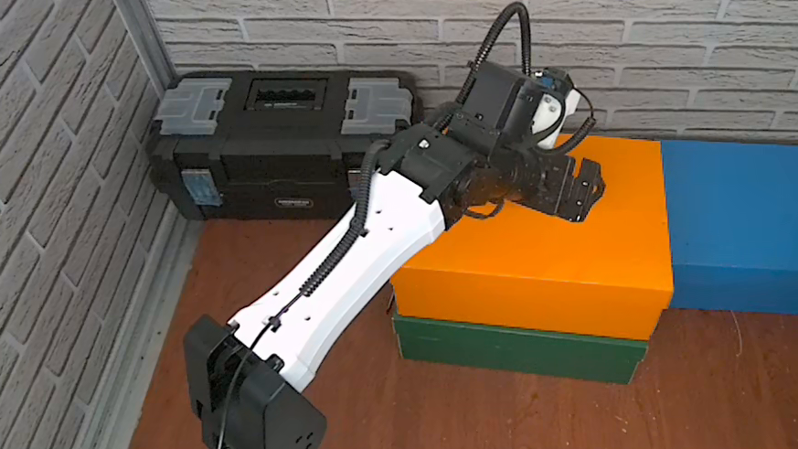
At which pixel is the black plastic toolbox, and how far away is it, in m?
(220, 144), 0.990 m
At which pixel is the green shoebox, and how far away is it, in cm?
(430, 340), 89.6 cm
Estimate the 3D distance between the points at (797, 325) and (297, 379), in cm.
80.7
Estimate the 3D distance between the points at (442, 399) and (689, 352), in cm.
36.9
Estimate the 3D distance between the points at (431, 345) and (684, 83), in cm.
64.9
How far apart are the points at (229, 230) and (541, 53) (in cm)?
60.3
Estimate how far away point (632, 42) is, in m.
1.103
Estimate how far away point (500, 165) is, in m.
0.625
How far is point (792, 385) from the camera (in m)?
0.948
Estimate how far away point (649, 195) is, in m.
0.843
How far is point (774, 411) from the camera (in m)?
0.921
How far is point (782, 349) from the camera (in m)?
0.978
